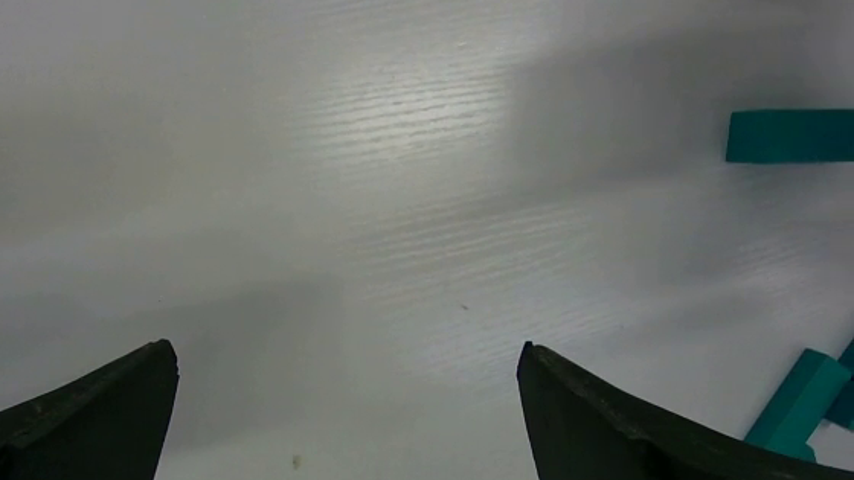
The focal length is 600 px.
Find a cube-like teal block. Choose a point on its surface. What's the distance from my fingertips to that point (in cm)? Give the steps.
Where the fingertips would meet: pixel (344, 358), depth: about 14.9 cm
Cube-like teal block: pixel (801, 401), depth: about 32.8 cm
Ahead = object depth - fingertip depth = 32.8 - 14.9 = 17.9 cm
Right of the fingertips: about 24.5 cm
Down from the fingertips: about 4.7 cm
Total distance = sqrt(ahead^2 + right^2 + down^2) = sqrt(17.9^2 + 24.5^2 + 4.7^2) = 30.7 cm
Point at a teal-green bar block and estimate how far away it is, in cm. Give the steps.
Pixel: (764, 137)
Edges: (789, 110), (789, 162)
Apparent span = 162 - 110 = 52 px
True span: about 2.4 cm
Depth = focal length * true span / apparent span = 600 * 2.4 / 52 = 27.7 cm
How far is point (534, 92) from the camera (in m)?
0.26
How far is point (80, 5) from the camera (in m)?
0.22
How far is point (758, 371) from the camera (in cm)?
33.0
